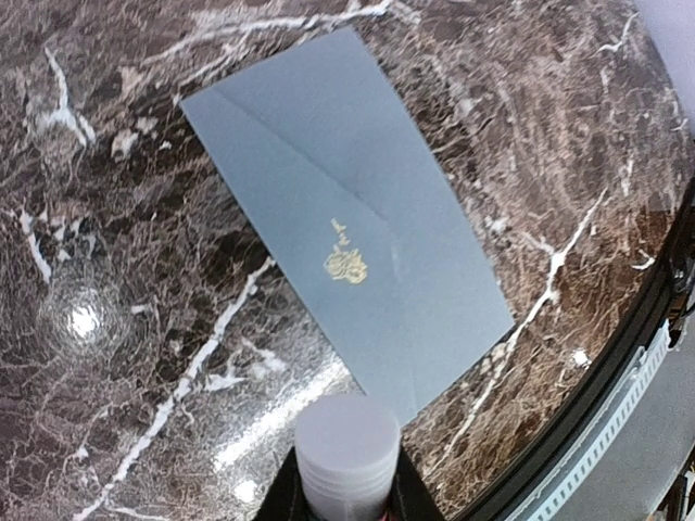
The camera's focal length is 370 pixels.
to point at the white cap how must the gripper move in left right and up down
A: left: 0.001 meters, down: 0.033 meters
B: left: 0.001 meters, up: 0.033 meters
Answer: B: left: 0.001 meters, up: 0.033 meters
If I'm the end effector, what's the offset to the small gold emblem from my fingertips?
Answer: Left: 0.001 meters, up: 0.007 meters, forward: 0.114 meters.
